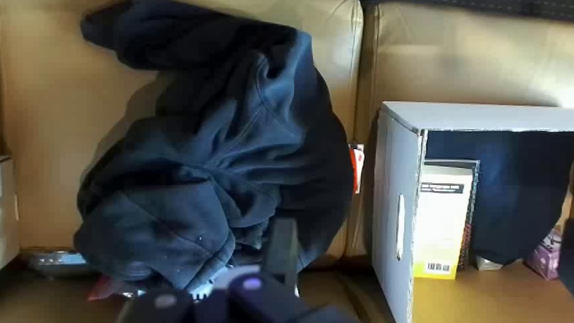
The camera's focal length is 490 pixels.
Depth-wise, point (297, 64) or point (501, 52): which comes first?
point (297, 64)
the depth at point (293, 84)? [m]
0.666
What's the range from the camera to point (443, 157)? [m]
0.823
